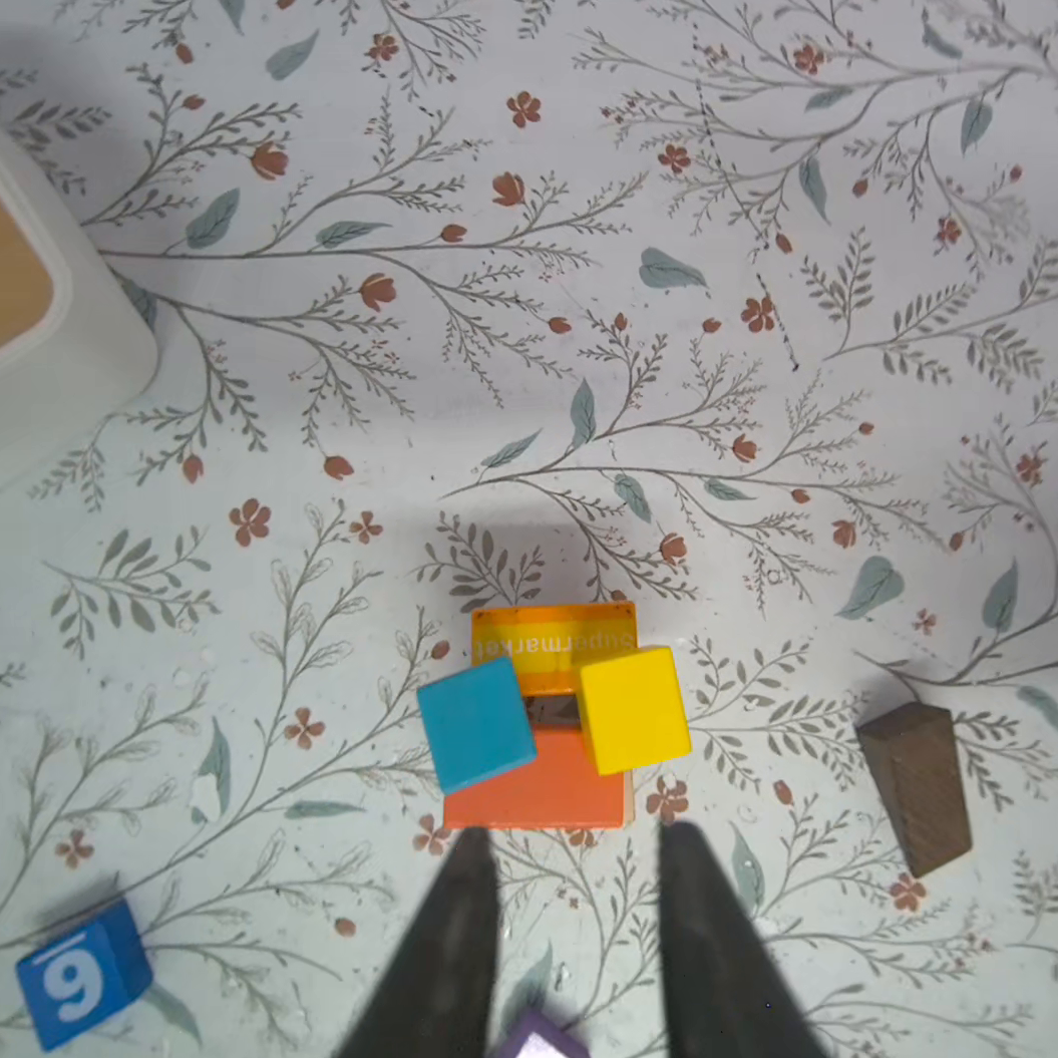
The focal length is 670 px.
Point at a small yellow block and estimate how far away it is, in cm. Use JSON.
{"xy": [631, 690], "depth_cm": 20.4}
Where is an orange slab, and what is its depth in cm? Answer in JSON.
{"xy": [551, 794], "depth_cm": 22.4}
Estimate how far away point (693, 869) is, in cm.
8.1
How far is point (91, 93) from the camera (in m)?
0.30
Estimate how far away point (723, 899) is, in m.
0.08
